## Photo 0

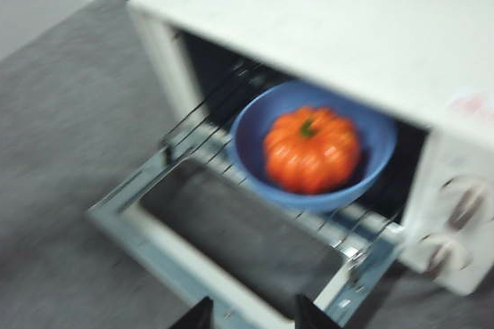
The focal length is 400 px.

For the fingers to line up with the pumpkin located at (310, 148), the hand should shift 47 millimeters right.
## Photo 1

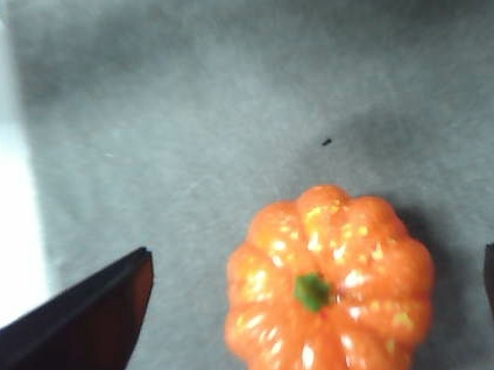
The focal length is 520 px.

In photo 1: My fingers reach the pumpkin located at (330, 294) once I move 3 millimeters right, 48 millimeters down and 50 millimeters forward.
